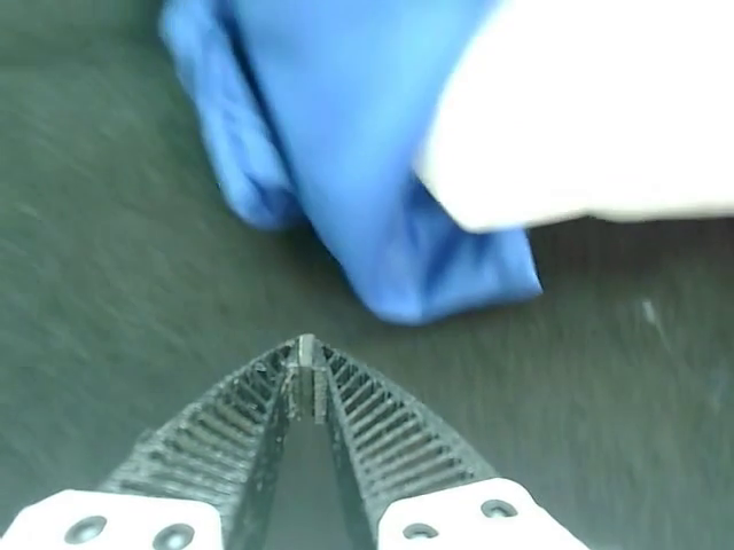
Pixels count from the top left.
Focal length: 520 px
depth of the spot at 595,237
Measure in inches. 7.8 inches
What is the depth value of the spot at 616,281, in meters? 0.194 meters
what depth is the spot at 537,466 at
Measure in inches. 7.0 inches
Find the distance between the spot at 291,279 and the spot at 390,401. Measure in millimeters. 85 millimeters
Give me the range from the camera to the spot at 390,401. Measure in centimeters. 10.3 centimeters
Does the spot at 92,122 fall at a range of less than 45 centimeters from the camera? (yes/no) yes
